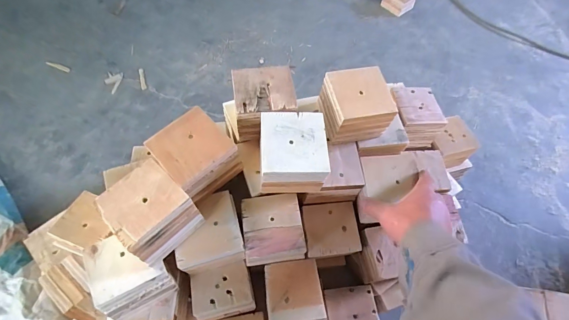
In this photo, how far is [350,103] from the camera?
486 mm

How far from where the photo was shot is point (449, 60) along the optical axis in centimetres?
111.1

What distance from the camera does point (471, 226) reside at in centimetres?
80.9

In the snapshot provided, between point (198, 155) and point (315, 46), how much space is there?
2.745 feet

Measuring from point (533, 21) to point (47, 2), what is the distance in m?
1.89

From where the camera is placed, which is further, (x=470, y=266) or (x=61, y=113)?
(x=61, y=113)

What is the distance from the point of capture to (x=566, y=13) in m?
1.28

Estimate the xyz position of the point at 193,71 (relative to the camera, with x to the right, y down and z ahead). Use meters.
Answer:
(-0.297, -0.288, 1.038)

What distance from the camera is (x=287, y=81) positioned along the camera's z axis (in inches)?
19.29

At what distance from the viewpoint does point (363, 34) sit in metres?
1.17

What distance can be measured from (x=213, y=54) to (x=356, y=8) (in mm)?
595

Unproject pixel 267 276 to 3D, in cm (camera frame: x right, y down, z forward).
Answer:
(-2.8, 18.7, 51.3)

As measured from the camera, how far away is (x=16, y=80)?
40.96 inches

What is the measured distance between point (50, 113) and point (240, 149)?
30.47 inches

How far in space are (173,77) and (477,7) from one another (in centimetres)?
121.6

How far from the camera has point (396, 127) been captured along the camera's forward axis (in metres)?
0.57

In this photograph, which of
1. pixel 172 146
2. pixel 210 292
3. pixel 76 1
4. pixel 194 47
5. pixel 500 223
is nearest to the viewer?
pixel 172 146

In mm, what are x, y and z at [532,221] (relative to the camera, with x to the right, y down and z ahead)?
(651, 162, 834)

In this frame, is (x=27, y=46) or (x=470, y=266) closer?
(x=470, y=266)

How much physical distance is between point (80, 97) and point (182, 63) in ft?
1.05

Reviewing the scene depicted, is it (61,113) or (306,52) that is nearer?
(61,113)

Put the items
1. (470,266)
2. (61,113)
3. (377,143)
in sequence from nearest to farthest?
(470,266) → (377,143) → (61,113)

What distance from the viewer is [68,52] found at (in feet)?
3.58
